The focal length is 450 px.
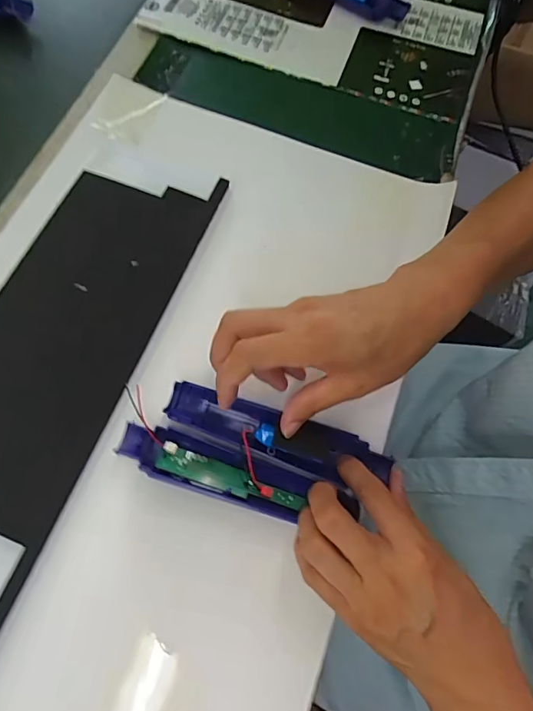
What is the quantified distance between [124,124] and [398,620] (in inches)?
18.66

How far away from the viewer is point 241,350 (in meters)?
0.28

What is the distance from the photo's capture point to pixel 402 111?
0.50 metres

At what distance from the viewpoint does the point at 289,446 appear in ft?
1.11

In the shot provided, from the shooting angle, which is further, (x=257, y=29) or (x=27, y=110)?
(x=27, y=110)

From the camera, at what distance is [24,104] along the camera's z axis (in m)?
0.57

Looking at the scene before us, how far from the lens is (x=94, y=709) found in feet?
0.92

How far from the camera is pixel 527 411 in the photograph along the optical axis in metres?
0.35

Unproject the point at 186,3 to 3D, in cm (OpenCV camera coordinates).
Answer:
(-9.6, -41.4, 50.6)

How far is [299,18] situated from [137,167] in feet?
0.97

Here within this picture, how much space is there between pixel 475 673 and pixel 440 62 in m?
0.57

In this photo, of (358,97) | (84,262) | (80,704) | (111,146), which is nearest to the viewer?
(80,704)

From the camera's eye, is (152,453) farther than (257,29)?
No

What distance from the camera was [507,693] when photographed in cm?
26.5

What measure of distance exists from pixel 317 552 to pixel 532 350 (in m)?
0.21

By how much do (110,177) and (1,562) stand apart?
330 mm

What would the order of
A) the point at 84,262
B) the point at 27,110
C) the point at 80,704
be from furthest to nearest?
the point at 27,110, the point at 84,262, the point at 80,704

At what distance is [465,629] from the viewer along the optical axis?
270mm

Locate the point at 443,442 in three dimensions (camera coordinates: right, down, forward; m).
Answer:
(0.154, 0.076, 0.432)

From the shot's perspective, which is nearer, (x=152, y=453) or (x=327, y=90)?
(x=152, y=453)

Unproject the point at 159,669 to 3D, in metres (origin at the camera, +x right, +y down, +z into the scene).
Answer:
(-0.071, 0.201, 0.296)

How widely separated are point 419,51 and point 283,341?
1.493 feet

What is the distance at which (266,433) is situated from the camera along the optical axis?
342 millimetres
